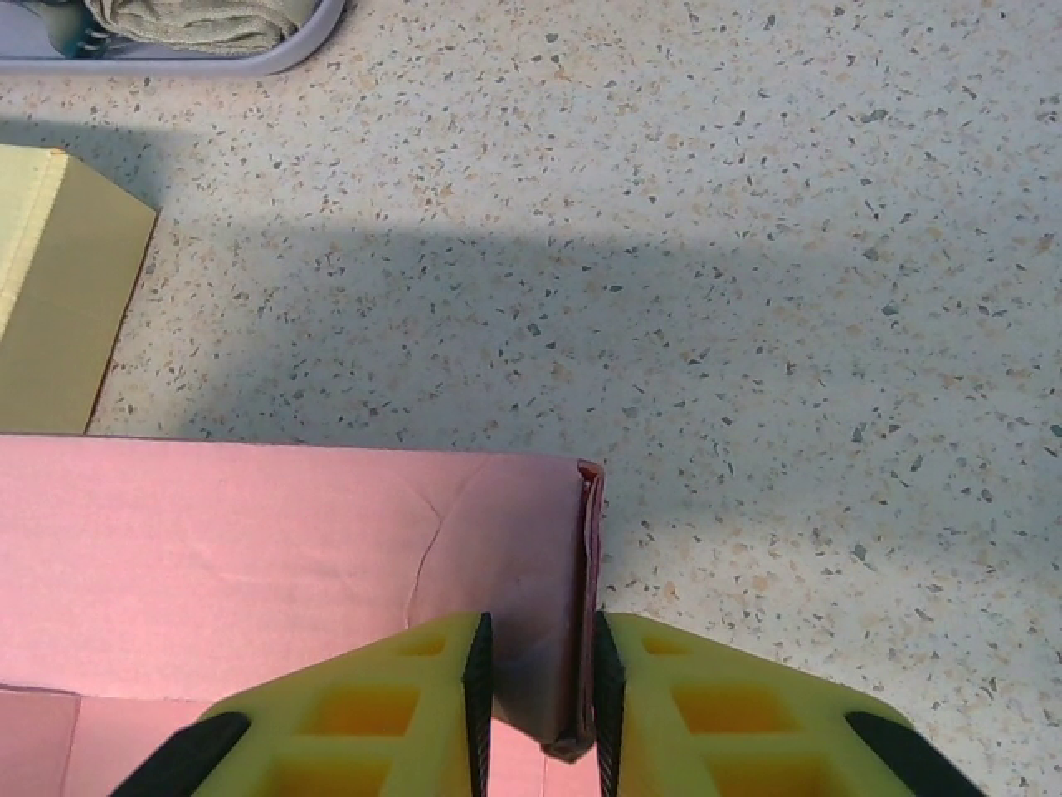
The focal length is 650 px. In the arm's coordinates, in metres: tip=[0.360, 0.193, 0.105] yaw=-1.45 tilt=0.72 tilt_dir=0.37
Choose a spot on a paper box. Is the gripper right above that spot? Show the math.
Paper box: at (178, 573)
Where the gripper would land: (543, 646)
Offset right in the picture: about -0.059 m
Offset up in the picture: about 0.010 m
Picture right, in the arm's axes = (cos(yaw), sin(yaw)) = (cos(-1.45), sin(-1.45)) = (0.121, -0.993)
Picture up, in the arm's axes = (-sin(yaw), cos(yaw)) = (0.993, 0.121)
Move = offset right * picture right + offset up * picture up = -0.059 * (0.121, -0.993) + 0.010 * (0.993, 0.121) = (0.003, 0.060) m
New position = tip + move = (0.360, 0.193) + (0.003, 0.060) = (0.363, 0.253) m
Distance to move = sqrt(0.003^2 + 0.060^2) = 0.060 m
Lined up (within 0.02 m)? 0.060 >= 0.02, so no
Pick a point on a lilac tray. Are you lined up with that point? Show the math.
Lilac tray: at (38, 53)
Where the gripper would land: (543, 646)
Offset right in the picture: about -0.236 m
Offset up in the picture: about 0.226 m
Picture right, in the arm's axes = (cos(yaw), sin(yaw)) = (cos(-1.45), sin(-1.45)) = (0.121, -0.993)
Picture up, in the arm's axes = (-sin(yaw), cos(yaw)) = (0.993, 0.121)
Move = offset right * picture right + offset up * picture up = -0.236 * (0.121, -0.993) + 0.226 * (0.993, 0.121) = (0.196, 0.262) m
New position = tip + move = (0.360, 0.193) + (0.196, 0.262) = (0.556, 0.455) m
Distance to move = sqrt(0.196^2 + 0.262^2) = 0.327 m
Lined up (within 0.02 m)? 0.327 >= 0.02, so no
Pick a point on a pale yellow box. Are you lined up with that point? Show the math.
Pale yellow box: at (75, 233)
Where the gripper would land: (543, 646)
Offset right in the picture: about -0.172 m
Offset up in the picture: about 0.121 m
Picture right, in the arm's axes = (cos(yaw), sin(yaw)) = (cos(-1.45), sin(-1.45)) = (0.121, -0.993)
Picture up, in the arm's axes = (-sin(yaw), cos(yaw)) = (0.993, 0.121)
Move = offset right * picture right + offset up * picture up = -0.172 * (0.121, -0.993) + 0.121 * (0.993, 0.121) = (0.099, 0.185) m
New position = tip + move = (0.360, 0.193) + (0.099, 0.185) = (0.459, 0.378) m
Distance to move = sqrt(0.099^2 + 0.185^2) = 0.210 m
Lined up (within 0.02 m)? 0.210 >= 0.02, so no
